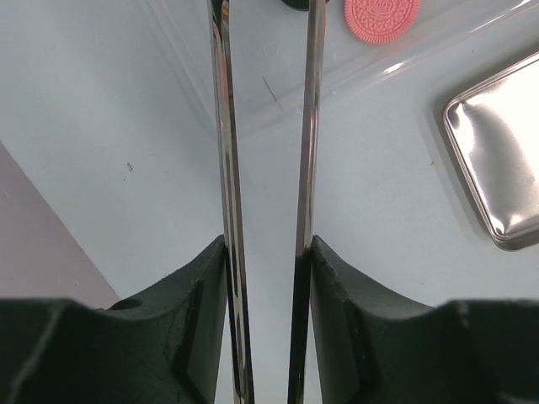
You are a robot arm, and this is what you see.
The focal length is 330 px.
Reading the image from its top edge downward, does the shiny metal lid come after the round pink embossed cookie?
Yes

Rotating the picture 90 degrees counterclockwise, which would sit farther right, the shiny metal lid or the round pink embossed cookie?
The shiny metal lid

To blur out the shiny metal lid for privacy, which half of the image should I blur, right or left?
Right

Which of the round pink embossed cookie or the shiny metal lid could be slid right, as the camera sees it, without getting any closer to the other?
The shiny metal lid

